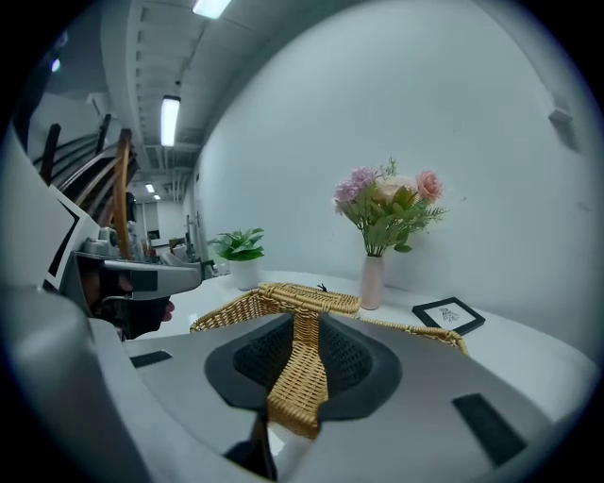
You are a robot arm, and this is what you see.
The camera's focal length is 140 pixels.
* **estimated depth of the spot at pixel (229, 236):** 381 mm.
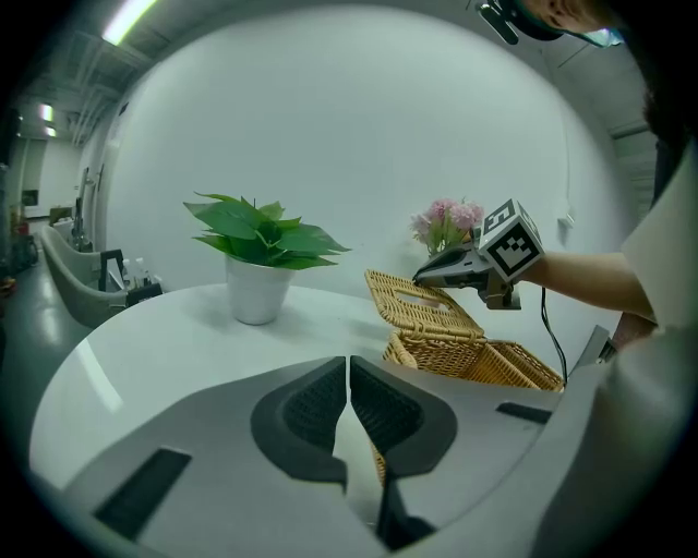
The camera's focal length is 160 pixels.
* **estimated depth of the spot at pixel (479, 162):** 377 mm.
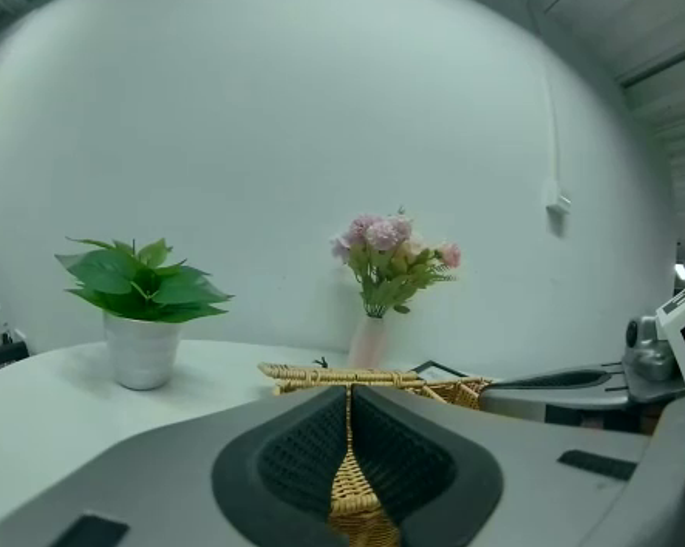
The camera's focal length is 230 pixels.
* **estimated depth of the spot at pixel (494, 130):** 563 mm.
